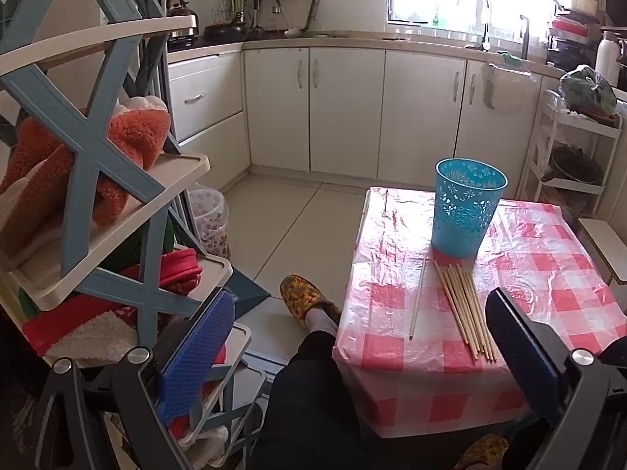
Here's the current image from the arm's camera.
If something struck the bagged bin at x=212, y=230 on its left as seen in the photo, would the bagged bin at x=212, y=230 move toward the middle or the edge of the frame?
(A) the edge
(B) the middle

B

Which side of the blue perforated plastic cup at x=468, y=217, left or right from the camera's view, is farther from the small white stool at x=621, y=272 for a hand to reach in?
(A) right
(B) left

B

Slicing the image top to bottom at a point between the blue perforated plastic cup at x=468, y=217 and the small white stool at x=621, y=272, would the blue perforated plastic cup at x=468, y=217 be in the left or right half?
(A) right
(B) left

B

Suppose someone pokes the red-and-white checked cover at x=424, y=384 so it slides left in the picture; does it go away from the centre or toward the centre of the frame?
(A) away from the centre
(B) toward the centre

B

